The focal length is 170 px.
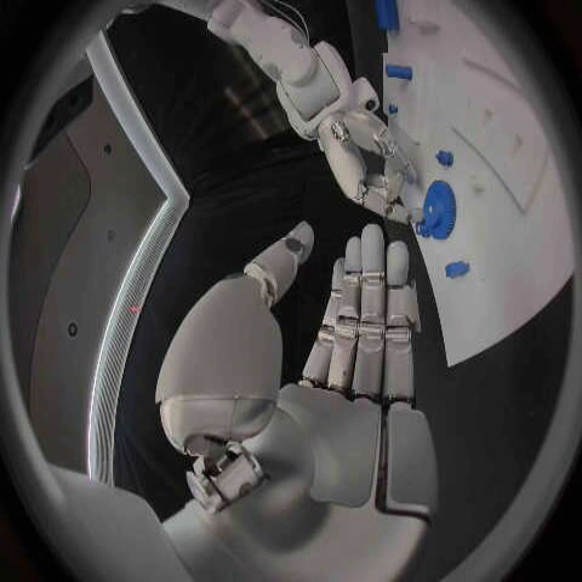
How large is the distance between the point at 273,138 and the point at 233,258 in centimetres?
80.1

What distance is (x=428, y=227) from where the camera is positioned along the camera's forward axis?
0.164 meters

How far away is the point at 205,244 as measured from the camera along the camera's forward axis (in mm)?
1070

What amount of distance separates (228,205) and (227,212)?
75 millimetres

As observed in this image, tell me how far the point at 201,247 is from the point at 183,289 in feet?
0.897

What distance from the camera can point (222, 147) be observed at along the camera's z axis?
1.088m

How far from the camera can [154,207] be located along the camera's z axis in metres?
1.095

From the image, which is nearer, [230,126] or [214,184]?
[230,126]

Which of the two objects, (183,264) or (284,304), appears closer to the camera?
(284,304)

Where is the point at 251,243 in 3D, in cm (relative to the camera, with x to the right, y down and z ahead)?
(-24.8, -23.1, 93.4)

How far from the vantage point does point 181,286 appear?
985 mm

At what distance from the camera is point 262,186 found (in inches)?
44.68

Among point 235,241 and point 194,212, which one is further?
point 194,212

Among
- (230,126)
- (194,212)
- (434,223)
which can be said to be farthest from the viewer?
(194,212)

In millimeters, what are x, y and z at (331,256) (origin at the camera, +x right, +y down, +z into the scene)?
(178, -134, 754)

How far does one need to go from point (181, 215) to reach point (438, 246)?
73.44 inches

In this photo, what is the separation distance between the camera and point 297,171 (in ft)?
3.582

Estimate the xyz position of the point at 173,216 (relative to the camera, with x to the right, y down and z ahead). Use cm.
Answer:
(-116.1, -58.6, 128.4)

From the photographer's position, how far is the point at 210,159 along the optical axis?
1.166m

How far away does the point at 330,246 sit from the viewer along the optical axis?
2.557 ft

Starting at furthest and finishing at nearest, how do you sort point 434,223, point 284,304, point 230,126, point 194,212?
point 194,212 → point 230,126 → point 284,304 → point 434,223

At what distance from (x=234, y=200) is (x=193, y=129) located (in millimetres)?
650

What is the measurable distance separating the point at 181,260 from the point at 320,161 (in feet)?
4.022
